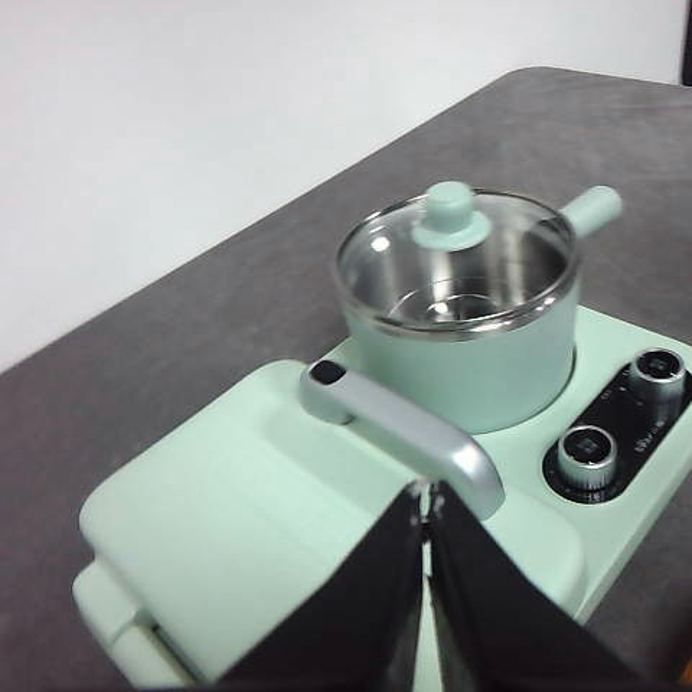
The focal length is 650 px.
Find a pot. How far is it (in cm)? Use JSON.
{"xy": [441, 339], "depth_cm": 36.7}
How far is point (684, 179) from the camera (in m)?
0.74
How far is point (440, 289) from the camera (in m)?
0.48
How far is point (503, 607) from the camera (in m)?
0.08
